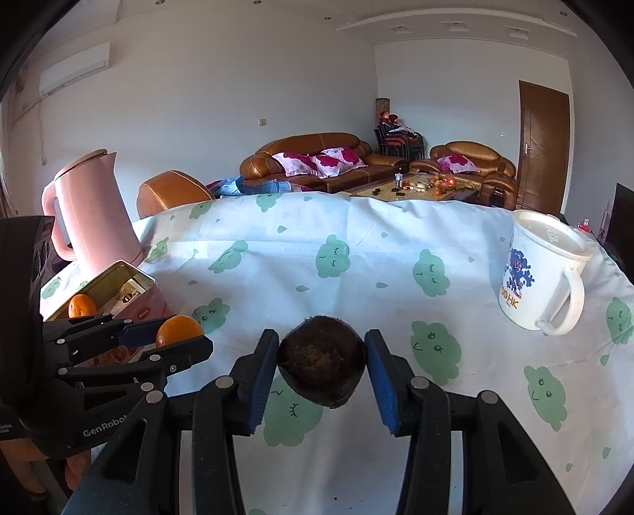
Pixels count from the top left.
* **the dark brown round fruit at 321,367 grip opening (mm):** 42
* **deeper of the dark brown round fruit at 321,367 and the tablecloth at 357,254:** tablecloth
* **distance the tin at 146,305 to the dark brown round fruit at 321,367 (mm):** 201
